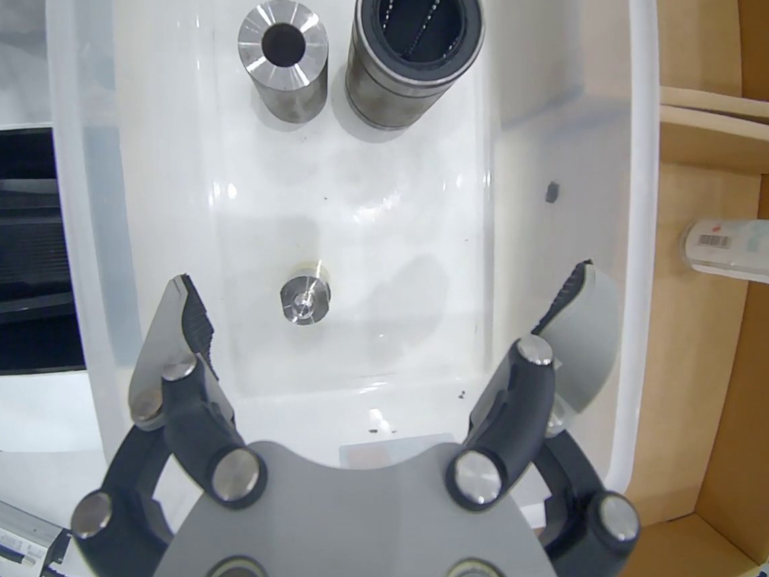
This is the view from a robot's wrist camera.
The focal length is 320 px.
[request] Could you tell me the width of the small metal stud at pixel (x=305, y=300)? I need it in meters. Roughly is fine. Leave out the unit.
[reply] 0.02
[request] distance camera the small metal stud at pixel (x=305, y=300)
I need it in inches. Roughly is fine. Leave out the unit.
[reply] 6
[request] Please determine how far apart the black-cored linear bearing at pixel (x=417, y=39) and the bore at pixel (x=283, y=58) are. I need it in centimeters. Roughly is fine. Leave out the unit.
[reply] 6
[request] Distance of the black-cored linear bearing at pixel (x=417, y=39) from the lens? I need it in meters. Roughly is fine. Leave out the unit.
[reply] 0.15
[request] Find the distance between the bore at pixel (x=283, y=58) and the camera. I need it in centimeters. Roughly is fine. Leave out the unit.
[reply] 14
